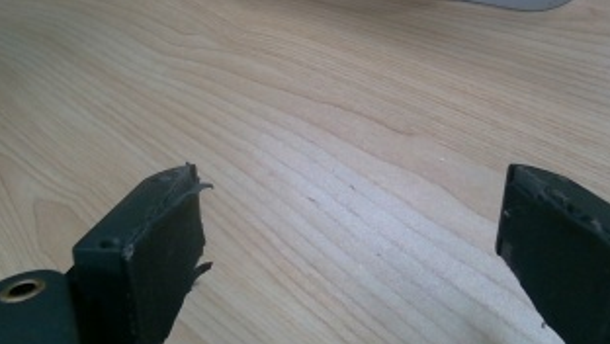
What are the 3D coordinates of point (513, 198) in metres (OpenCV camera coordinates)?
(0.045, 0.006, 0.091)

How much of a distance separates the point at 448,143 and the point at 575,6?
0.093 meters

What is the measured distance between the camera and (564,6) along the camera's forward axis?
0.192 metres

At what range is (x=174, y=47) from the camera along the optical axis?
26.2 cm

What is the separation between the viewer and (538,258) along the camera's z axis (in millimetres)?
84

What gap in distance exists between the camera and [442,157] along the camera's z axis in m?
0.170

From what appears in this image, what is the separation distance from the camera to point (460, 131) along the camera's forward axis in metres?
0.174

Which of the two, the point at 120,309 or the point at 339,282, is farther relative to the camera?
the point at 339,282

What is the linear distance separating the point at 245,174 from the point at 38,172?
0.127 metres

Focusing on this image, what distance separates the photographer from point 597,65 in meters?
0.172

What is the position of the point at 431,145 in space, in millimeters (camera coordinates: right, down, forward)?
(52, -11, 175)

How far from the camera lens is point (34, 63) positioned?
30.0 centimetres

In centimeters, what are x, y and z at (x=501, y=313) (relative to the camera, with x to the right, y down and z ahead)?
(6.3, 4.6, 13.5)

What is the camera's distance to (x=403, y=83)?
19.6 centimetres

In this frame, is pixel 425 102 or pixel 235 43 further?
pixel 235 43

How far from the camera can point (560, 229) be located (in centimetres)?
7.6

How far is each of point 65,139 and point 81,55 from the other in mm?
74

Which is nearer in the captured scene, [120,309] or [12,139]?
[120,309]

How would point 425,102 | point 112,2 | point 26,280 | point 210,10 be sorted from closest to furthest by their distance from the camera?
point 26,280, point 425,102, point 210,10, point 112,2

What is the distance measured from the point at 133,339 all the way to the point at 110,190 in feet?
0.530

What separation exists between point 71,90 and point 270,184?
165 mm

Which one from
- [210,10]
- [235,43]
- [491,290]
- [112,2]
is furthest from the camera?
[112,2]

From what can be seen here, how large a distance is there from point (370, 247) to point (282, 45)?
0.421ft
